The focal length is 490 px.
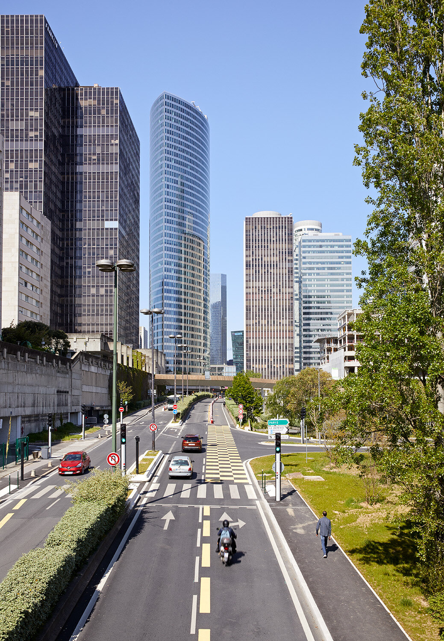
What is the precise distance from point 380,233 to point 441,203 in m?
2.39

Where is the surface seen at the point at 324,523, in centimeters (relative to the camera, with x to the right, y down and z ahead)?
(368, 729, 1759)

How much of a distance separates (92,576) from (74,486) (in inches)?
217

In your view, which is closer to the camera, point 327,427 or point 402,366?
point 402,366

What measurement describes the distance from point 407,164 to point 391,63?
13.2ft

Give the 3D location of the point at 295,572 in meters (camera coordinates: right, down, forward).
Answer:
(2.41, 8.27, 16.11)

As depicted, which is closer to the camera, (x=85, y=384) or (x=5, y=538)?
(x=5, y=538)

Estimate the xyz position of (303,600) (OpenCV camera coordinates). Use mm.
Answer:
(2335, 8013, 14031)

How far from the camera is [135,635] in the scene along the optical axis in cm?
1170

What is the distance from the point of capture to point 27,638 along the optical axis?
9.71 m

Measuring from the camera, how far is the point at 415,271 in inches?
625

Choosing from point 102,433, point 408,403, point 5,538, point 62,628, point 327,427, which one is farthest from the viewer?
point 102,433

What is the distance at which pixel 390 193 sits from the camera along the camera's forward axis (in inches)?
656

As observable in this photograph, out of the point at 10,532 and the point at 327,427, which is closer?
the point at 10,532

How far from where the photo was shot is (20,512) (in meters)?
23.2

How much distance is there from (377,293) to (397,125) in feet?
18.9

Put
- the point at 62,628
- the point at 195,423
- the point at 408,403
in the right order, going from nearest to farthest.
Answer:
the point at 62,628
the point at 408,403
the point at 195,423

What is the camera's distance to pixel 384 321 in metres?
14.5

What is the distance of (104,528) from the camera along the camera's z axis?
56.7 feet

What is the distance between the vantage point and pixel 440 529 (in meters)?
13.2

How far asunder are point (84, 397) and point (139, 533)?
5088 centimetres

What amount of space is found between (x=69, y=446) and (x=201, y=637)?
37.8m

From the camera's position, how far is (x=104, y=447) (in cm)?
4688
